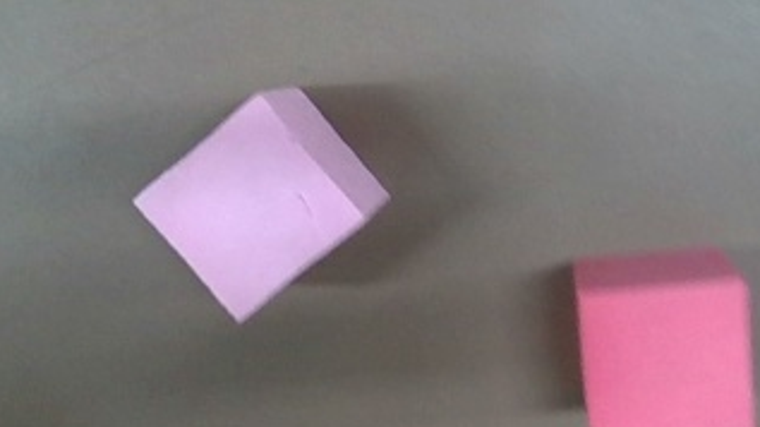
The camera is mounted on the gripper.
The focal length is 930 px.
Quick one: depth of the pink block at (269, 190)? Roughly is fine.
33 centimetres

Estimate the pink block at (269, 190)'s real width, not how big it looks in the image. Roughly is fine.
8 centimetres

